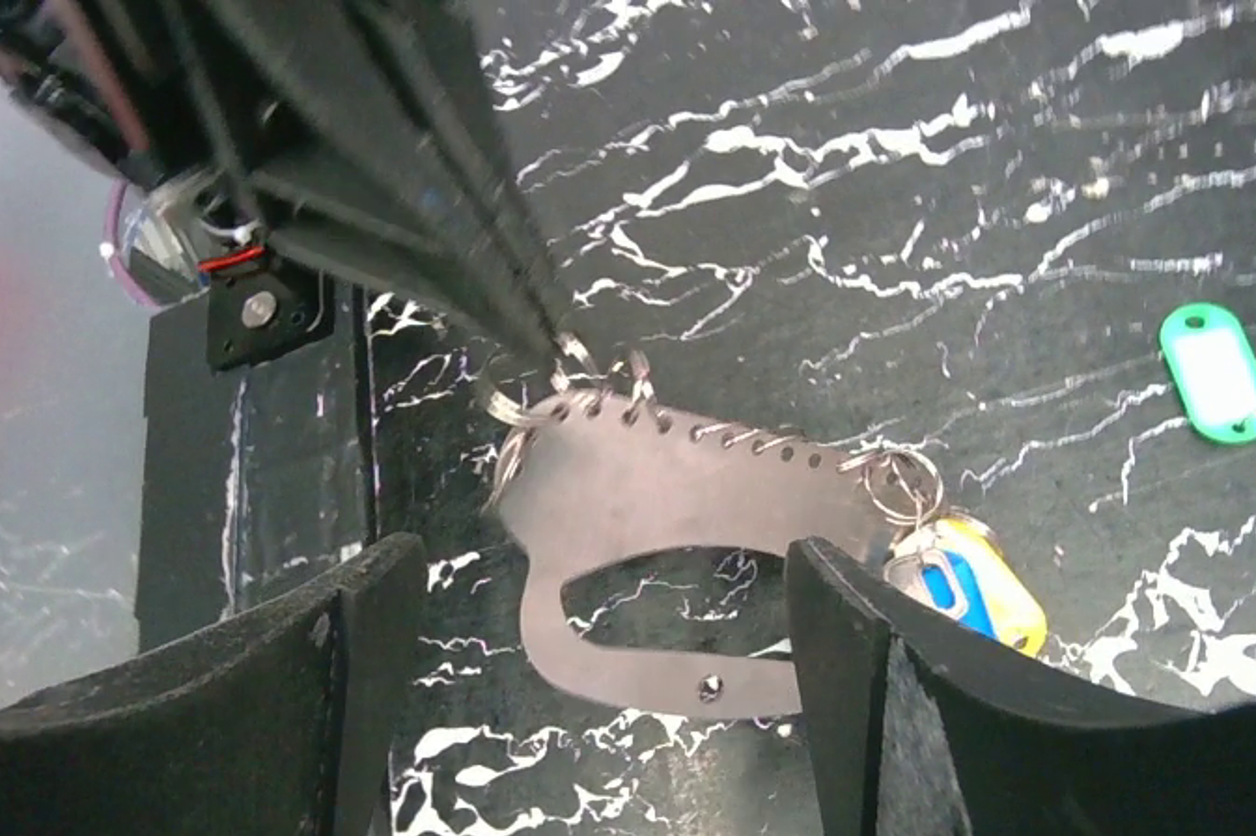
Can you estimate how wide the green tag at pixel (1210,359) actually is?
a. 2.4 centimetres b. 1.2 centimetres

a

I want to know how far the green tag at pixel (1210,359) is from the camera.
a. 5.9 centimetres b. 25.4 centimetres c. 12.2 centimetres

b

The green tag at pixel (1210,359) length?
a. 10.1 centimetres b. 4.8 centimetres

b

